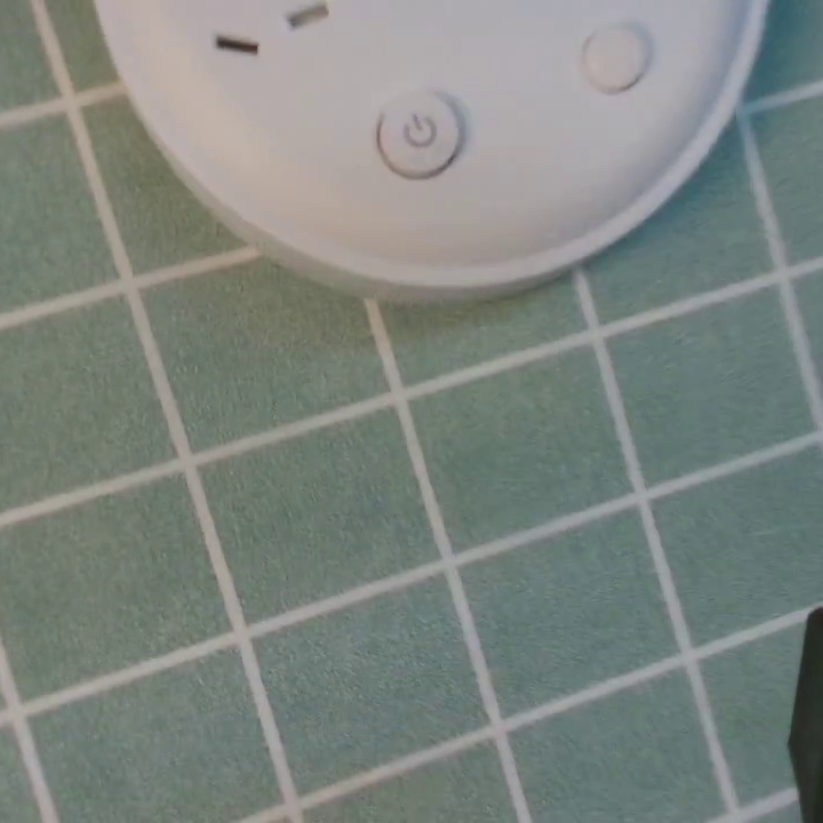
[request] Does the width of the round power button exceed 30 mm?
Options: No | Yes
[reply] No
